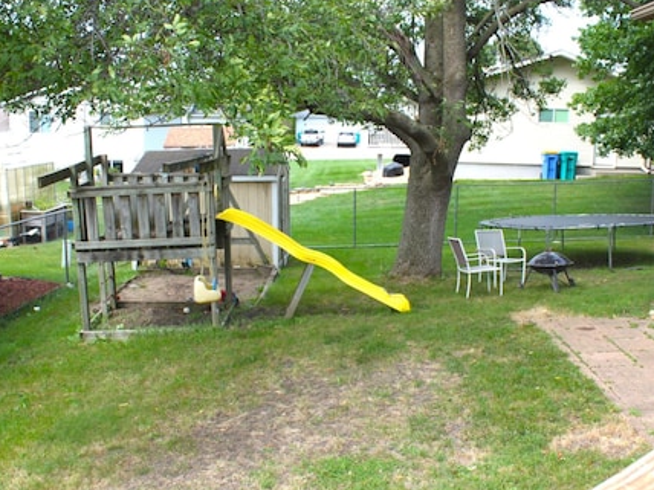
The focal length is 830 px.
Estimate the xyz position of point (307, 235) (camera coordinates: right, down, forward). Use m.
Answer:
(-0.48, -0.23, 20.87)

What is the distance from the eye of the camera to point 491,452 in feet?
20.0

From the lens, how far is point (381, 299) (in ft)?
36.9

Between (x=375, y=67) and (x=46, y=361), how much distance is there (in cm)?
583

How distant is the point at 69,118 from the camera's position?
920 cm

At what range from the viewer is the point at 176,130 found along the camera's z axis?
40.9 meters

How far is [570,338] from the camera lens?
360 inches

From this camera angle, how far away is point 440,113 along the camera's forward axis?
13.7 meters

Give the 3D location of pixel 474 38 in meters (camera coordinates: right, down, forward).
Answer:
(2.62, -3.66, 14.68)

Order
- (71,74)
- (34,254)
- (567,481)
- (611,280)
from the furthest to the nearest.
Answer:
1. (34,254)
2. (611,280)
3. (71,74)
4. (567,481)

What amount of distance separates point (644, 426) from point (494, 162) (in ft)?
101

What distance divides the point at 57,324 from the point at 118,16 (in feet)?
17.8

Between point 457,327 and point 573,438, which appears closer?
point 573,438

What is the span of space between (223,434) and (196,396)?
1.10 m

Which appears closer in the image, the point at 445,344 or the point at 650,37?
the point at 445,344

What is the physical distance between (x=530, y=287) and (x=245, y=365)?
630cm

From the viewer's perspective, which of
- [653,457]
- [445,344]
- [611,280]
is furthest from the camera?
[611,280]

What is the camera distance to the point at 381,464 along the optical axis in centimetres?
602

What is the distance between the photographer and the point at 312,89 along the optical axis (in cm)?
944

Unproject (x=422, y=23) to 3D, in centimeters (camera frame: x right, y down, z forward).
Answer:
(169, -392, 1465)

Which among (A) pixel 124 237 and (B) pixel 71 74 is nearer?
(B) pixel 71 74

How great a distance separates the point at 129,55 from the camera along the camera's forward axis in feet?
22.6

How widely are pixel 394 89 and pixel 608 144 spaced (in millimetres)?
10990
